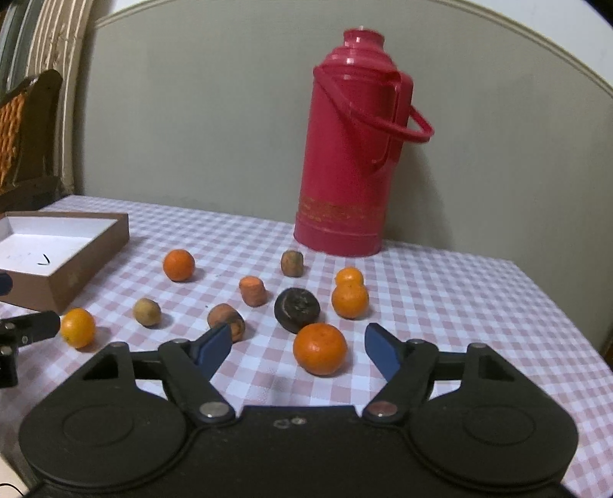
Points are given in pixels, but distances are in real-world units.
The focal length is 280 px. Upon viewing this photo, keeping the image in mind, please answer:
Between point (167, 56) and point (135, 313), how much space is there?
24.42 inches

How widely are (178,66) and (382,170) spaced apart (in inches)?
20.82

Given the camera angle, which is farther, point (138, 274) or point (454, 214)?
point (454, 214)

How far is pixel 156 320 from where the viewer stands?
233 mm

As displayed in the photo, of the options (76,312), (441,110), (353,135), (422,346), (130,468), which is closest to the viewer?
(130,468)

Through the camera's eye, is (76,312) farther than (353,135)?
No

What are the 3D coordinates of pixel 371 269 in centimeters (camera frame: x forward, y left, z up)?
(40.7, -10.3, -1.6)

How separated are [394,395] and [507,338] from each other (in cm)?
31.2

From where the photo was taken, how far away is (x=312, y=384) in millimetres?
204

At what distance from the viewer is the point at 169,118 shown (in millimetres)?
559

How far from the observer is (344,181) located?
1.306ft

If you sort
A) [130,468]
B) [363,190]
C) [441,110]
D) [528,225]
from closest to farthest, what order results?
[130,468], [363,190], [441,110], [528,225]

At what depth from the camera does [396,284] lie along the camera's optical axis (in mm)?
371

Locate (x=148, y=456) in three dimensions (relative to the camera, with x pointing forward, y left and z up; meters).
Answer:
(0.037, 0.028, -0.036)

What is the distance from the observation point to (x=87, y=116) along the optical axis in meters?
0.584

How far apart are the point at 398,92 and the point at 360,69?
6.8 cm

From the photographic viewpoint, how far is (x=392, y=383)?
2.69 inches

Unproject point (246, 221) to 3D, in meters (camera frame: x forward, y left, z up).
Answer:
(0.542, 0.104, 0.071)

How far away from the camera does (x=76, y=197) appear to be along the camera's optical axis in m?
0.607

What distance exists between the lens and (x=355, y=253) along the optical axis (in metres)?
0.437

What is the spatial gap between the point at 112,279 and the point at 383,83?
17.49 inches

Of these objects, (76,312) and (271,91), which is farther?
(271,91)

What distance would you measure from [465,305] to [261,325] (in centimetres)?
26.8
